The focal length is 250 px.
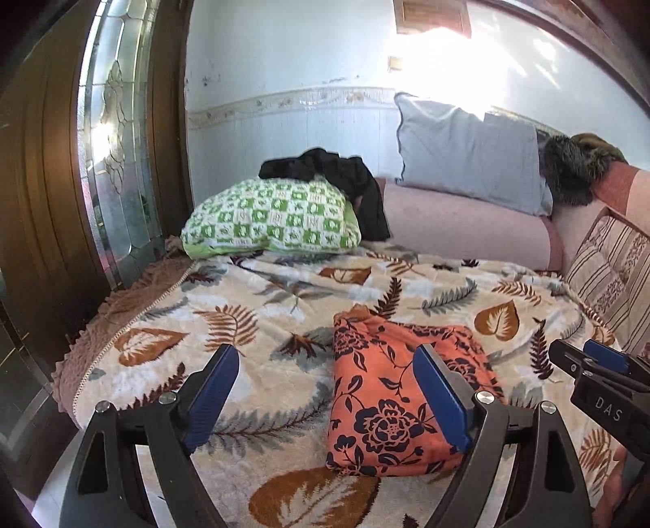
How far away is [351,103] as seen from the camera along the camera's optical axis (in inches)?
31.79

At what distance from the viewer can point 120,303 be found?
453mm

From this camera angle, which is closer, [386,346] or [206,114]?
[386,346]

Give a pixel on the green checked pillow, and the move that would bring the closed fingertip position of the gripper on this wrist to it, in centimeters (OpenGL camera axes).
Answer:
(271,219), offset (-13.6, 19.0, -49.2)

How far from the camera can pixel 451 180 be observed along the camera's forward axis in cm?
72.2

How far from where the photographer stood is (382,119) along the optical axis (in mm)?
811

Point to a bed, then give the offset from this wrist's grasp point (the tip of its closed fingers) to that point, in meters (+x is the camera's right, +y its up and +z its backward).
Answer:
[284, 309], offset (-0.079, -0.028, -0.370)

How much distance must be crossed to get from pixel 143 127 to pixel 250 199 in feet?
2.338

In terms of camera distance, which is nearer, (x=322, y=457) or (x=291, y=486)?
(x=291, y=486)

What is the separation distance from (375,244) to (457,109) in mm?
608

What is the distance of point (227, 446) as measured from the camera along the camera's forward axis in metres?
0.243

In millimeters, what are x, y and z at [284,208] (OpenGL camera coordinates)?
(-104, 185, -629)

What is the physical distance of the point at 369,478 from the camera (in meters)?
0.215

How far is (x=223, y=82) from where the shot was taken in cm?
85.2

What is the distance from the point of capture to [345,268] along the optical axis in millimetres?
650

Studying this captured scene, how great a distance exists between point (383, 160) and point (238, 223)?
24.74 inches

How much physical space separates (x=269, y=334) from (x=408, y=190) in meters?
0.643

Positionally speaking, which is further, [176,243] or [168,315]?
[176,243]

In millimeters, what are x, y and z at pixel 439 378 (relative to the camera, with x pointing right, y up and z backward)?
(49, -42, -91)

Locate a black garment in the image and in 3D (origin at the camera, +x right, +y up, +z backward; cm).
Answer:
(345, 183), at (6.8, 30.0, -73.9)
